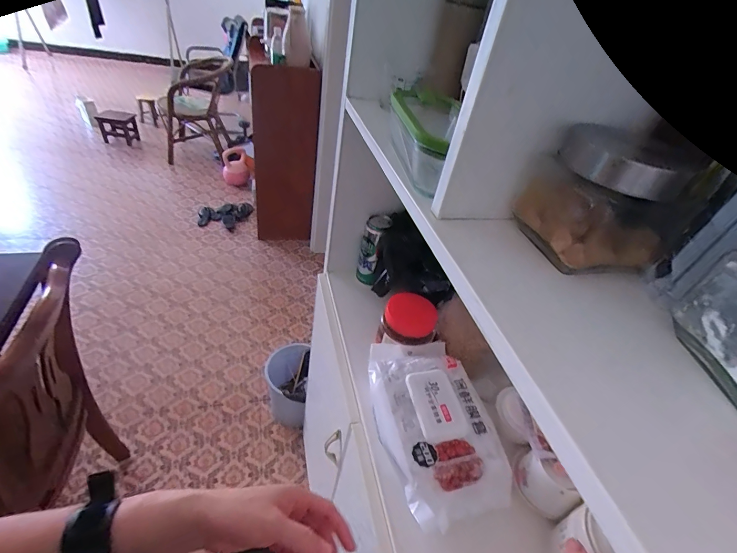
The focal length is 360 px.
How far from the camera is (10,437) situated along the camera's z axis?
0.693 m

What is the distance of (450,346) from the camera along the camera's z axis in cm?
69.8

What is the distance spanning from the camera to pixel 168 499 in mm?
334

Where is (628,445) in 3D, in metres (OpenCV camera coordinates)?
(0.189, 0.123, 0.264)

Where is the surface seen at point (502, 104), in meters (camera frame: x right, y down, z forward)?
(0.108, -0.138, 0.294)

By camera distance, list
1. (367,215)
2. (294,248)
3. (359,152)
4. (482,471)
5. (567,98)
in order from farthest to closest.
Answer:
(294,248) → (367,215) → (359,152) → (482,471) → (567,98)

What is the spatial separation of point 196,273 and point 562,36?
2115 mm

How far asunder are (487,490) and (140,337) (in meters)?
1.737

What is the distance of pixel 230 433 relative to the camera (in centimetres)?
145.0

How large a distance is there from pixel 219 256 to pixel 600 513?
2270 millimetres

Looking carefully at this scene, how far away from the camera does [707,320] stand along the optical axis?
0.240 metres

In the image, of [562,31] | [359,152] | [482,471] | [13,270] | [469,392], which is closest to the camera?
[562,31]

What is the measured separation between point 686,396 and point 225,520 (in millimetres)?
382

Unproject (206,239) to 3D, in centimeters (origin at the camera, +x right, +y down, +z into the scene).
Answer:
(-101.2, -22.8, 227.6)

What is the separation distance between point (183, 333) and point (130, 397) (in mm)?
342

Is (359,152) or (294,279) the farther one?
(294,279)

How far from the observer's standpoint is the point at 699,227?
0.924 ft

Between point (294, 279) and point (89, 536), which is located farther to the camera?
point (294, 279)

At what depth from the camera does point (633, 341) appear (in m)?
0.296

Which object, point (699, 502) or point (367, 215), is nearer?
point (699, 502)

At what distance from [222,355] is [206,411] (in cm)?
27.2

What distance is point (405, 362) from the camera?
24.45 inches

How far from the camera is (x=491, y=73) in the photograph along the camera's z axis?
272 mm
